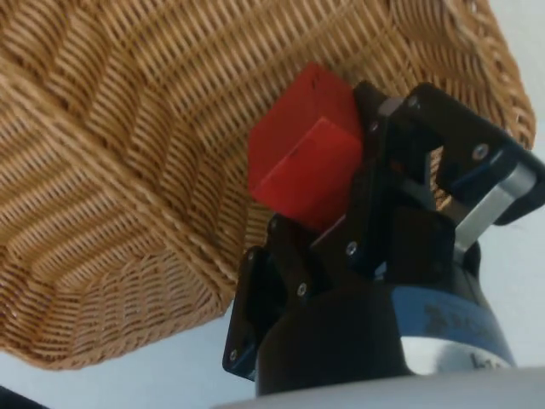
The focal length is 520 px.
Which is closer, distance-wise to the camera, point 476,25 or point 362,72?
point 476,25

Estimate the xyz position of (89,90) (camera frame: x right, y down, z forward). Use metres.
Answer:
(-0.089, -0.060, 0.253)

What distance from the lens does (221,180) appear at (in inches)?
12.70

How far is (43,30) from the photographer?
0.782 ft

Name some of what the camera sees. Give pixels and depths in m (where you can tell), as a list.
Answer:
- red cube (305, 161)
- basket (128, 170): 0.263 m

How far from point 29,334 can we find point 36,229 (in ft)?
0.29

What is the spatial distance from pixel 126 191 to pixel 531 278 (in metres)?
0.34

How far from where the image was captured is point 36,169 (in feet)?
1.12

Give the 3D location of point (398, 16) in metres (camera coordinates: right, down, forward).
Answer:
(0.062, -0.099, 0.262)

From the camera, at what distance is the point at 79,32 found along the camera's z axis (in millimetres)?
254

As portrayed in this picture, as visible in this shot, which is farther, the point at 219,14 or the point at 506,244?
the point at 506,244

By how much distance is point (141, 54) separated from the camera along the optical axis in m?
0.28

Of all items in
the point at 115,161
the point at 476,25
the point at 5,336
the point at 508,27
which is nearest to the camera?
the point at 476,25

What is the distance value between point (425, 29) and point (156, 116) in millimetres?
146

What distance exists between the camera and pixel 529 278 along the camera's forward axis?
42.9 cm

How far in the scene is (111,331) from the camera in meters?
0.39

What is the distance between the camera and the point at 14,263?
0.40m

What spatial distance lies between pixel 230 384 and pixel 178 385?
0.184ft
